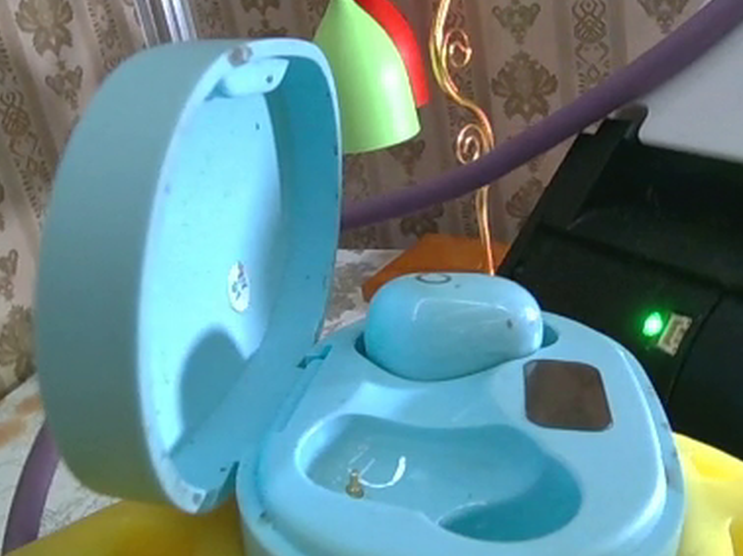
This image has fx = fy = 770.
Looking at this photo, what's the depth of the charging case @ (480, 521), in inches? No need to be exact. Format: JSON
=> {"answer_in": 3}
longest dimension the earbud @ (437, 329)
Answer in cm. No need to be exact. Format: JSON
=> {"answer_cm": 2}
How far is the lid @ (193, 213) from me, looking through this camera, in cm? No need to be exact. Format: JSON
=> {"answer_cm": 7}
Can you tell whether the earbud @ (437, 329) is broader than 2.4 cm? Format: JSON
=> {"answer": false}
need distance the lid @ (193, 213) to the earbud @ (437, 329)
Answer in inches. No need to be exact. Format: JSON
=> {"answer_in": 1}
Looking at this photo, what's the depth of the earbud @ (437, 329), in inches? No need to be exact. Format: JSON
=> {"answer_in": 3}
